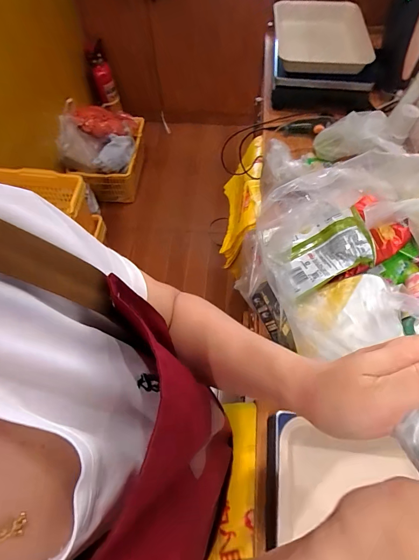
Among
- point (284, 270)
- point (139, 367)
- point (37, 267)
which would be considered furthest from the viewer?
point (284, 270)

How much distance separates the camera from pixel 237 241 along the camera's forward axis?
1.04 meters

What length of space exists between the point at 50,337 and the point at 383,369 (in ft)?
0.62

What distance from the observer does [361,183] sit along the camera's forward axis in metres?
0.56

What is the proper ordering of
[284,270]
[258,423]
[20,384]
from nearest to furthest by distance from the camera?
[20,384], [284,270], [258,423]

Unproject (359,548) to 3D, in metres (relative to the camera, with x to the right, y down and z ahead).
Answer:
(0.080, 0.144, 0.177)

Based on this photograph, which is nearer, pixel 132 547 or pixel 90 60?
pixel 132 547

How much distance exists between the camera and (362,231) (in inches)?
24.50

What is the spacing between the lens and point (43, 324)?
193 mm

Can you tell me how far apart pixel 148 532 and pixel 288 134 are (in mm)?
954

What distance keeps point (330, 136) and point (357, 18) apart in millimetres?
503

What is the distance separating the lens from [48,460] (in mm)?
177

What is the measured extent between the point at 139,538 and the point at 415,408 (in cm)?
17.5

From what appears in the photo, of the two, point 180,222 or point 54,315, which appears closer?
point 54,315

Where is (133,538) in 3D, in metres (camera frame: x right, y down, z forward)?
(-0.044, 0.151, 0.194)

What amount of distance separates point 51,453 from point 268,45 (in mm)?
1380

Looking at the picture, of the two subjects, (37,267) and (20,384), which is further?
(37,267)

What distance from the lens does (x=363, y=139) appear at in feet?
2.53

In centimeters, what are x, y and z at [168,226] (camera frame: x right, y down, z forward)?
(-21.2, -27.9, 171.7)

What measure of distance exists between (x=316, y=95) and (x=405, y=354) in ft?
3.25

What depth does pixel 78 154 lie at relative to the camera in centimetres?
152.0

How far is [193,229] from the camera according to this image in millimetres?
1690

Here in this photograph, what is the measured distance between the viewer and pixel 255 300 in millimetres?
595
